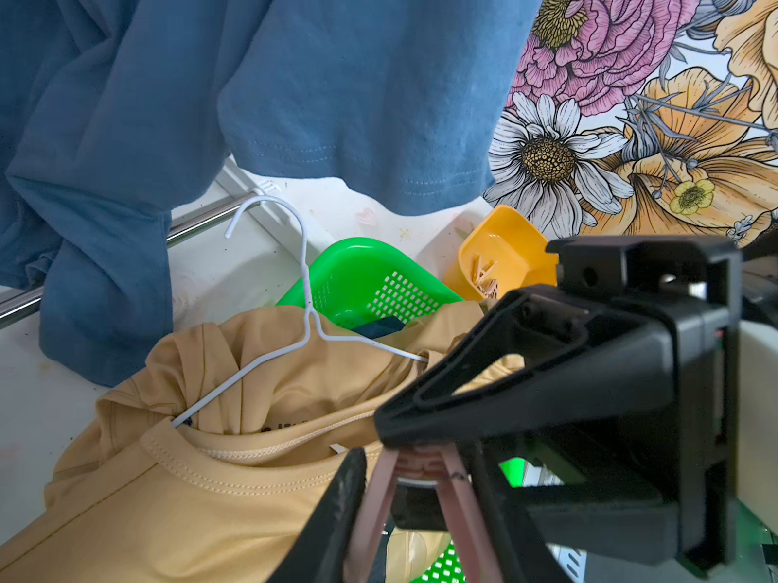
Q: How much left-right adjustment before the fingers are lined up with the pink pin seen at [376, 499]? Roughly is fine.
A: 1 cm to the left
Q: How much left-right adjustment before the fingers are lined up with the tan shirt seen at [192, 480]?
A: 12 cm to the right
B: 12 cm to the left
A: B
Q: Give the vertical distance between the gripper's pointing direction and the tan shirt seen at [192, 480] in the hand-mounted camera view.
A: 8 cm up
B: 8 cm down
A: B
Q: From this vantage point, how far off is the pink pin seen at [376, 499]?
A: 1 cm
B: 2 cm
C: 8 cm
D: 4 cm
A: C
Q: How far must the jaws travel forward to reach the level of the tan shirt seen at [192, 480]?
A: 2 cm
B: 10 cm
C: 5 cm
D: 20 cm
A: C
